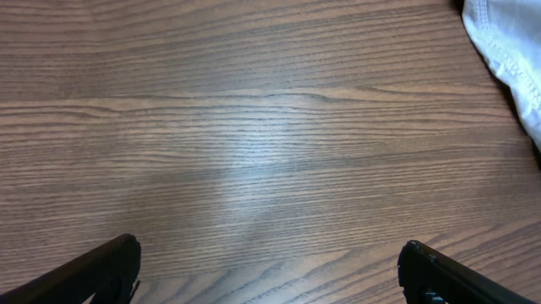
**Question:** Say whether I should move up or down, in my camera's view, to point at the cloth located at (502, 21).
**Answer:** Up.

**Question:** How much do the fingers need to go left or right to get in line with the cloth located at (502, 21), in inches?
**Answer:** Right by 11.1 inches.

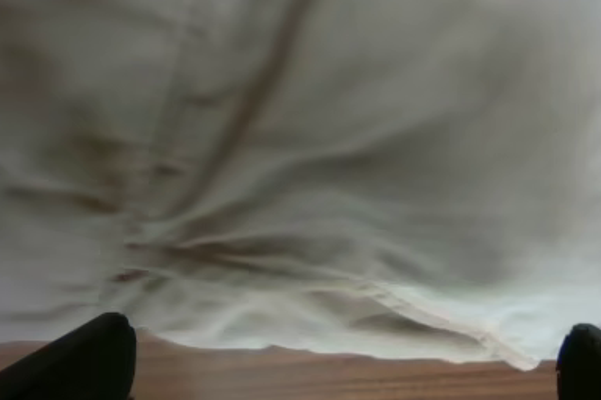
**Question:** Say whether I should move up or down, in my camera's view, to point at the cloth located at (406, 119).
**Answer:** Up.

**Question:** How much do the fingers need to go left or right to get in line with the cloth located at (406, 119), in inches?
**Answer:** Right by 0.6 inches.

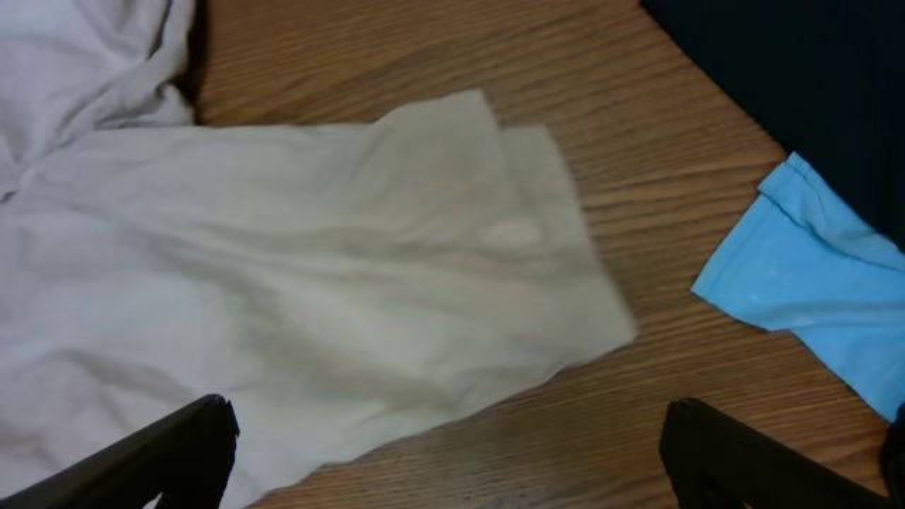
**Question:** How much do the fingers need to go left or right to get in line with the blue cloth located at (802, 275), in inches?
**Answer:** Right by 7.8 inches.

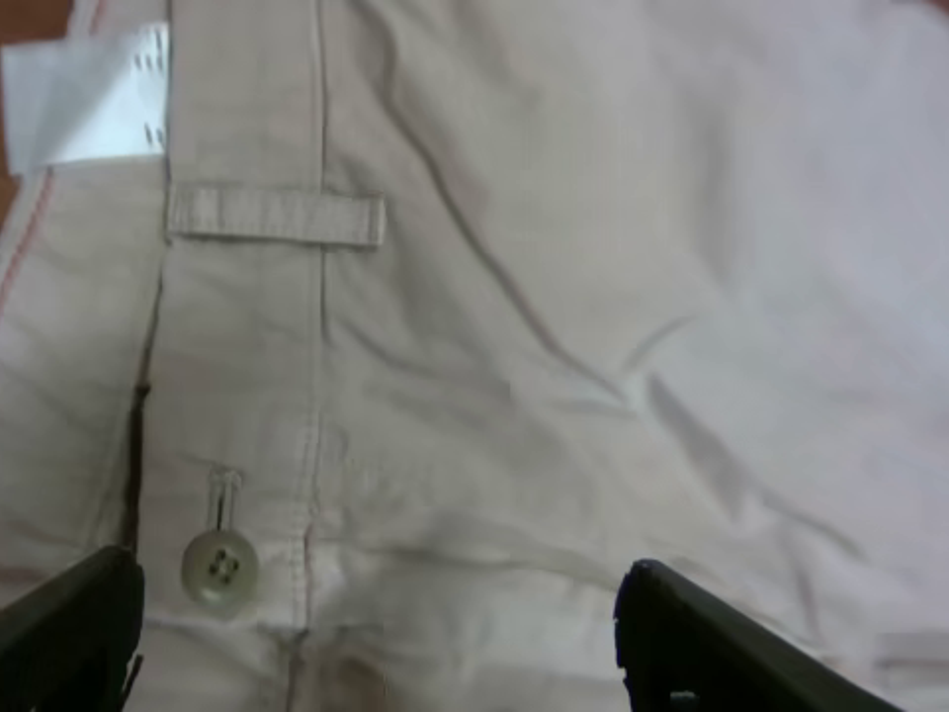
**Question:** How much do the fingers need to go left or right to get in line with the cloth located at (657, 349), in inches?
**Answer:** Right by 3.6 inches.

